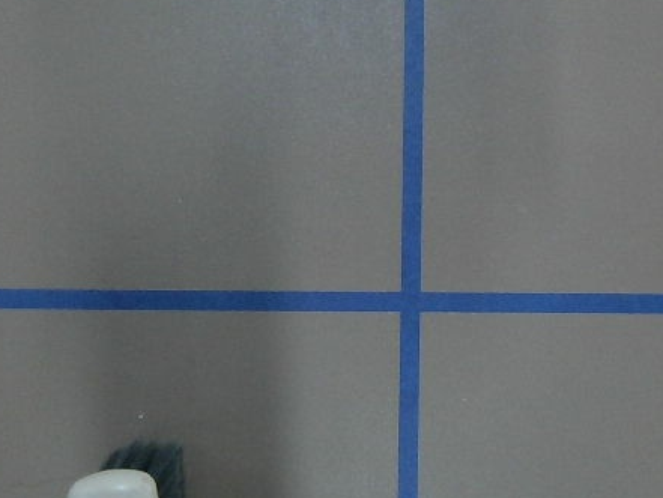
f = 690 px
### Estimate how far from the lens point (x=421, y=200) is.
~34 centimeters

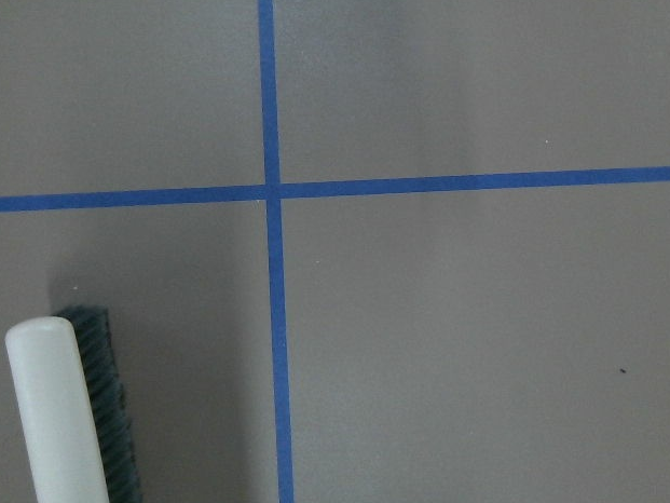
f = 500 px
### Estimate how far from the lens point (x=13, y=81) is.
~33 centimeters

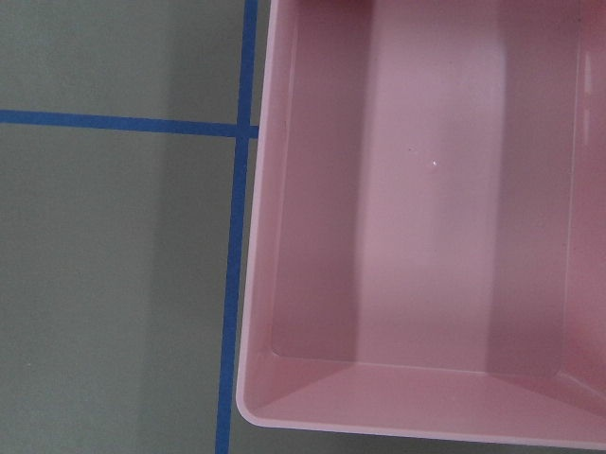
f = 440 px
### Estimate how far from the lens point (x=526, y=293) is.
~33 centimeters

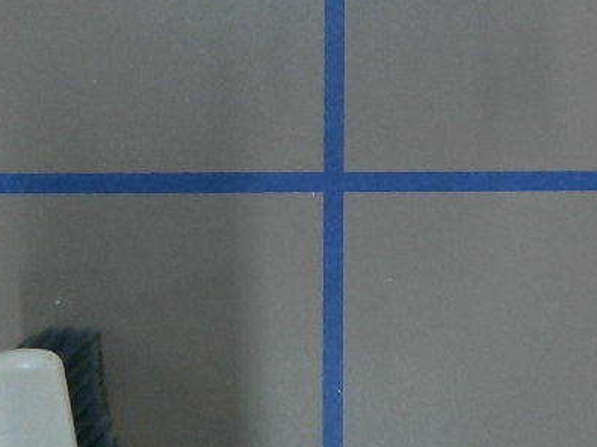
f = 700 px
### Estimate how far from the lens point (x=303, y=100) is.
~34 centimeters

